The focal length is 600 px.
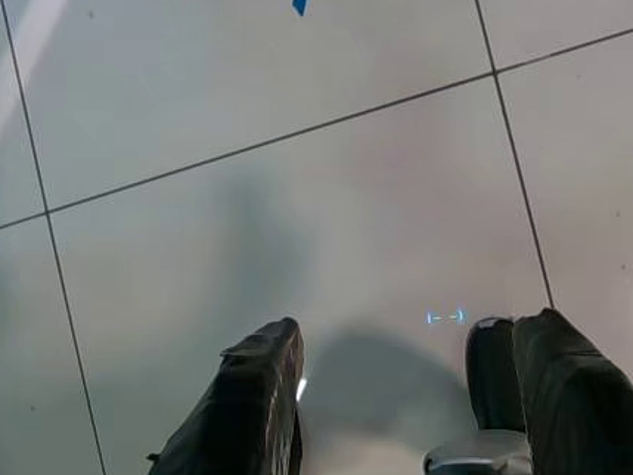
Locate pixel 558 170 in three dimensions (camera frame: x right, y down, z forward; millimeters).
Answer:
(257, -71, 613)

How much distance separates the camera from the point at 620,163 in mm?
596

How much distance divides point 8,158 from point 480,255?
650 mm

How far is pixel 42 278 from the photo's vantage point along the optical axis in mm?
821

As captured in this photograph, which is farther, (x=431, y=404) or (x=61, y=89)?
(x=61, y=89)

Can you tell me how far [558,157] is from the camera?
613 mm

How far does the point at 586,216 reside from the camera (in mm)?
603

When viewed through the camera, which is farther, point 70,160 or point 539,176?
point 70,160

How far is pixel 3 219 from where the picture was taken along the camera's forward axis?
33.08 inches

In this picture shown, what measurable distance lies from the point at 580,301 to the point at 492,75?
260 millimetres

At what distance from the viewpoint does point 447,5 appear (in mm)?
654

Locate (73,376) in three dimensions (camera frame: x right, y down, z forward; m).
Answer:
(-0.329, 0.190, 0.807)

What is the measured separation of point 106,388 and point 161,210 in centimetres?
25.1

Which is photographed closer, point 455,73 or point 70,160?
point 455,73

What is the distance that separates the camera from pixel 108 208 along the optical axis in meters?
0.784

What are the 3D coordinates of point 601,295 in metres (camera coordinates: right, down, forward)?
(0.299, 0.061, 0.596)

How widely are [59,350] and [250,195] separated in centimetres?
35.3

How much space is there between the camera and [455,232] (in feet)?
2.104

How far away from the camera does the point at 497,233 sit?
62.8 centimetres

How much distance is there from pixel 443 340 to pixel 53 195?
1.801 ft

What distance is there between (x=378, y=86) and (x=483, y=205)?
7.09 inches
